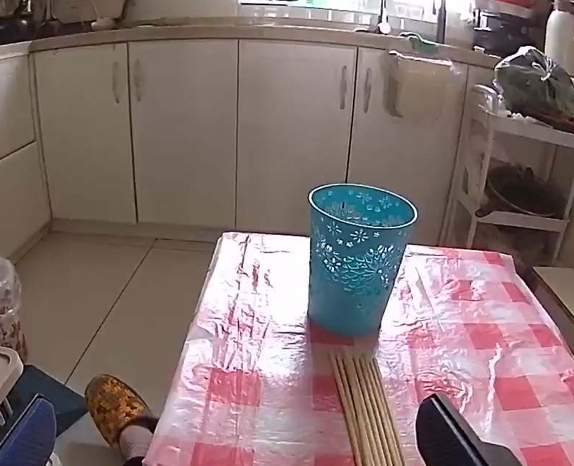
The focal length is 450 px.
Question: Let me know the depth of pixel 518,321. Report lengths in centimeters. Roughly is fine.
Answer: 60 centimeters

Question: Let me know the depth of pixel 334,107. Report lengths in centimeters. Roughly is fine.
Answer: 141 centimeters

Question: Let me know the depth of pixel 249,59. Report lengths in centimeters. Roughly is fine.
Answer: 136 centimeters

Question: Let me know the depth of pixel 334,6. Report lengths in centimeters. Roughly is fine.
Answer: 180 centimeters

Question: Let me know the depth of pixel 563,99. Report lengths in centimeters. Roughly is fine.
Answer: 109 centimeters

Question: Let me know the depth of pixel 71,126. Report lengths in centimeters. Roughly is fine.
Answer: 145 centimeters

